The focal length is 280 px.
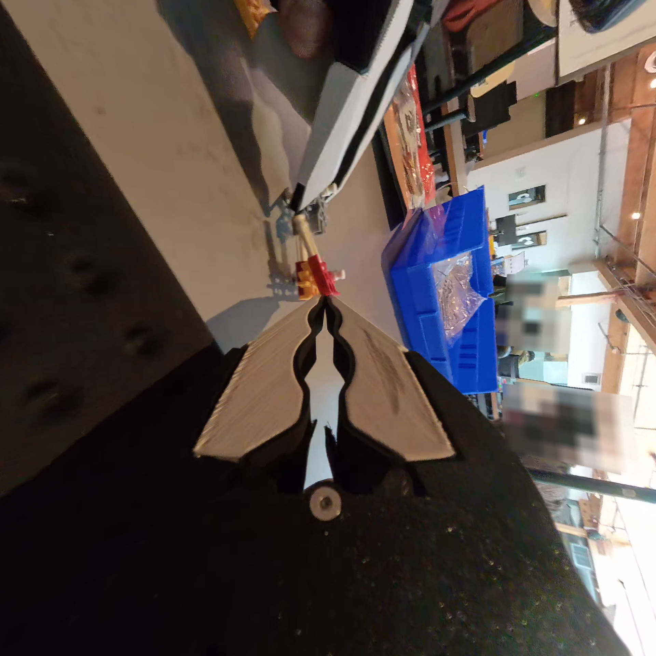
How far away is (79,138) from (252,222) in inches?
3.21

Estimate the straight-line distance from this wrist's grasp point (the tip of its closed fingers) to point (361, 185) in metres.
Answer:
0.19

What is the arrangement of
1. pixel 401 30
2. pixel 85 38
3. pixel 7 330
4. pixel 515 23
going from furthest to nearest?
pixel 515 23
pixel 401 30
pixel 85 38
pixel 7 330

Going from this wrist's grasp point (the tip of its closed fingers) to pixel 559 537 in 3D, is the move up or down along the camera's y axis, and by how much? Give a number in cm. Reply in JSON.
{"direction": "down", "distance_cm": 5.4}

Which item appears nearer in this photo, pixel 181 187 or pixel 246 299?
pixel 181 187

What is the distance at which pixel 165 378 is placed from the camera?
3.59 inches

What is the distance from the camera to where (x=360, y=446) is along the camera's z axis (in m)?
0.07

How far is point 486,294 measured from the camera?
0.56 metres

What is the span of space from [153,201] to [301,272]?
2.94 inches

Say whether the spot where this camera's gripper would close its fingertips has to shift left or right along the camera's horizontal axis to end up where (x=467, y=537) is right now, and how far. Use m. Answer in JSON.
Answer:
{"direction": "right", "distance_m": 0.023}

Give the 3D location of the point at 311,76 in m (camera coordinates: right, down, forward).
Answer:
(-0.008, -0.115, 0.125)

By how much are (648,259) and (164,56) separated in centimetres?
737.9

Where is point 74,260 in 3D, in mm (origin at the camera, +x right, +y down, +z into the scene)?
(-67, -18, 73)

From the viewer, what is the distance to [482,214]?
349mm

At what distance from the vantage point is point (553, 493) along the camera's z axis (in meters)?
2.68

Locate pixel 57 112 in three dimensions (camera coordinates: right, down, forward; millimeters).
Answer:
(-72, -58, 74)

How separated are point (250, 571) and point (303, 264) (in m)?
0.14

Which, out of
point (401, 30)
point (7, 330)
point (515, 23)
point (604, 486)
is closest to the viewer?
point (7, 330)

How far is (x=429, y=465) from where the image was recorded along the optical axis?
2.44 inches

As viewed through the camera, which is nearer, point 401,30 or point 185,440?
point 185,440

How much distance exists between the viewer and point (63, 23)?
89 mm

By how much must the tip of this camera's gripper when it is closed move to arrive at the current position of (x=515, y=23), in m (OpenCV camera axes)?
(0.887, -1.426, 1.148)

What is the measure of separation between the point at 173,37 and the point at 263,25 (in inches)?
1.58

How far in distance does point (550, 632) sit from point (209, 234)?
6.02 inches

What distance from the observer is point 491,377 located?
15.49 inches

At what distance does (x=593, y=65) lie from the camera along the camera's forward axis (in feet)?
0.86

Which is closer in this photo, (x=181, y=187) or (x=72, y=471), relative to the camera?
(x=72, y=471)
